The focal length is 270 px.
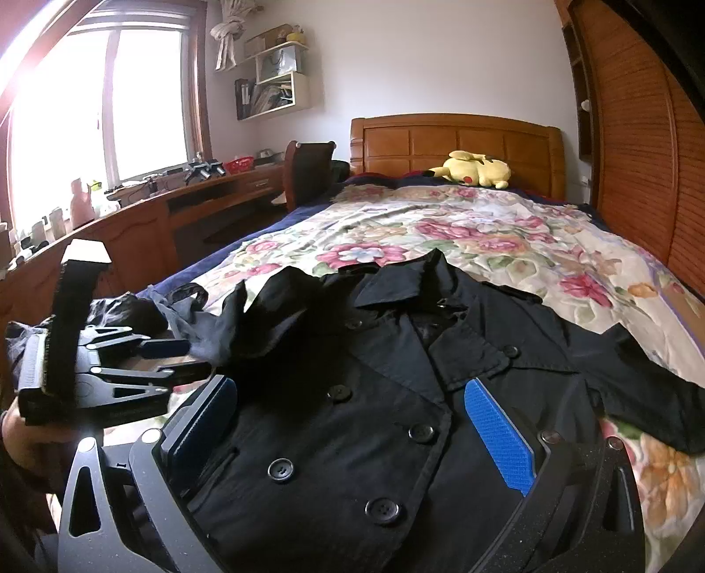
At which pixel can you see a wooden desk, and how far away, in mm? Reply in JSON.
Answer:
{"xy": [146, 221], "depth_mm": 869}

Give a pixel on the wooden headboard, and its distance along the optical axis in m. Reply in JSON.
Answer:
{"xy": [458, 141], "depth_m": 1.339}

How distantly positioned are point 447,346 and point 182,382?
28.5 centimetres

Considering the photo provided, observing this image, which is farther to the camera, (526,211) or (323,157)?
(323,157)

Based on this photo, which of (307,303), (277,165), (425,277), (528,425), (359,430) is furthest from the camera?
(277,165)

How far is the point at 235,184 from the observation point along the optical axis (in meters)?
1.339

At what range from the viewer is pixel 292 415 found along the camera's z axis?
0.242 meters

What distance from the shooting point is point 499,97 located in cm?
114.3

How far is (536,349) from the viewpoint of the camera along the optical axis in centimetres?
27.1

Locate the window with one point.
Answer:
(102,102)

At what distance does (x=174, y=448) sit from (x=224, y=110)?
85.74 inches

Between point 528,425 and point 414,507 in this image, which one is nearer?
point 528,425

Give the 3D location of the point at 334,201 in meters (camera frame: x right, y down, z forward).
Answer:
(-0.075, -0.482, 1.263)

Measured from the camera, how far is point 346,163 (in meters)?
1.715

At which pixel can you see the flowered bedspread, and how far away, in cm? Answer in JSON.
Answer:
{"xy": [485, 229], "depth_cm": 78.3}

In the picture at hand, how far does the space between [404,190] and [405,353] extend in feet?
3.854

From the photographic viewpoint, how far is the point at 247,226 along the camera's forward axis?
4.386ft

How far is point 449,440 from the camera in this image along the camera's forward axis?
0.206 meters

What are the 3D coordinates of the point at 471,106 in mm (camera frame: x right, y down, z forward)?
(758, -1205, 1255)

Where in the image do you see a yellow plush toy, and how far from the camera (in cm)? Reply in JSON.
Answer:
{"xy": [478, 170], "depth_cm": 120.2}

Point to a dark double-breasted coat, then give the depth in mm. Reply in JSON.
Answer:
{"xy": [397, 397], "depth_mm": 257}

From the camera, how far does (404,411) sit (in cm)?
24.0

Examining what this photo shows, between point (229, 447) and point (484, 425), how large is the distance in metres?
0.218
